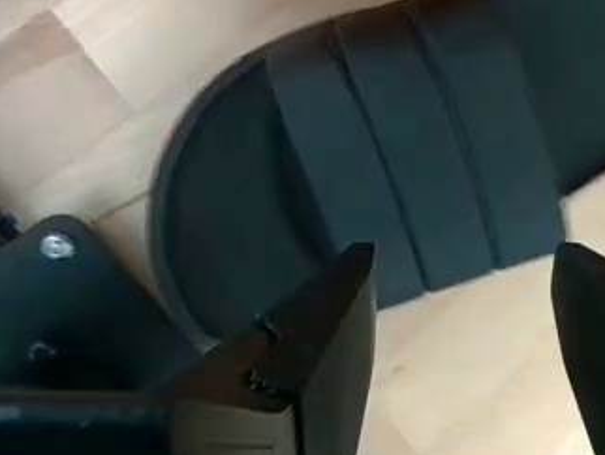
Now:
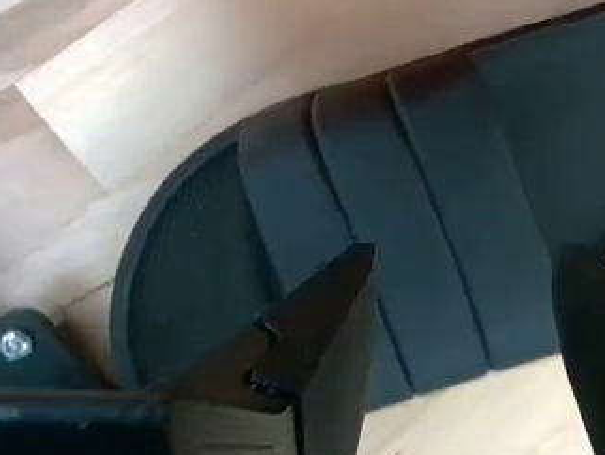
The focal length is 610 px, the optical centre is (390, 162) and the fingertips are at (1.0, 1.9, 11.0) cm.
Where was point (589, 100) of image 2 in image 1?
[586, 31]
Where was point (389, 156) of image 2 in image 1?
[412, 71]
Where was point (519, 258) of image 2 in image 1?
[526, 164]
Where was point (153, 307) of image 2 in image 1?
[189, 217]
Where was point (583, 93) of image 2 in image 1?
[581, 24]
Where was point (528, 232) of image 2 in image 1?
[536, 144]
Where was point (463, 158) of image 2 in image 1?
[480, 77]
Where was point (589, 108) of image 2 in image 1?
[586, 38]
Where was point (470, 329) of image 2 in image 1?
[481, 226]
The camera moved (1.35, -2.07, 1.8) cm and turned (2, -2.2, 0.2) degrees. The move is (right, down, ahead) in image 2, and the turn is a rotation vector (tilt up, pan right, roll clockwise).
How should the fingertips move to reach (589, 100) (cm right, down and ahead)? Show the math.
Match in image 1: (586, 31)
Lens distortion: small
With the camera's turn undone = (586, 31) rotated by (-2, 2.2, -0.2) degrees = (610, 51)
Shift in y = 51 - 100 = -49 px
Pixels from centre = 51 - 162 = -111 px
Depth = (focal length · move down - pixels from centre · move ahead) / shift = (610 · (-2.07) - (-111) · 1.8) / (-49) = (-1262.7 - (-199.8)) / (-49) = -1062.9 / (-49) = 21.7 cm
Right of the camera = (x - centre x) · depth / focal length = (589 - 390) · 21.7 / 610 = 7.1 cm
Down from the camera = (y - centre y) · depth / focal length = (100 - 162) · 21.7 / 610 = -2.2 cm
Offset = (right, down, depth) - fingertips = (7.1, -2.2, 21.7) - (1.0, 1.9, 11.0) = (6.1, -4.1, 10.7) cm
Between the fingers? no
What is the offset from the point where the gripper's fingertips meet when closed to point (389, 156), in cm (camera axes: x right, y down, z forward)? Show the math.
Match in image 1: (412, 71)
Lens distortion: small
With the camera's turn undone = (412, 71) rotated by (-2, 2.2, -0.2) degrees = (435, 92)
Shift in y = 92 - 156 = -64 px
Pixels from centre = 92 - 162 = -70 px
Depth = (focal length · move down - pixels from centre · move ahead) / shift = (610 · (-2.07) - (-70) · 1.8) / (-64) = (-1262.7 - (-126)) / (-64) = -1136.7 / (-64) = 17.8 cm
Right of the camera = (x - centre x) · depth / focal length = (389 - 390) · 17.8 / 610 = 0.0 cm
Down from the camera = (y - centre y) · depth / focal length = (156 - 162) · 17.8 / 610 = -0.2 cm
Offset = (right, down, depth) - fingertips = (0.0, -0.2, 17.8) - (1.0, 1.9, 11.0) = (-1.0, -2.1, 6.8) cm
Between the fingers? no
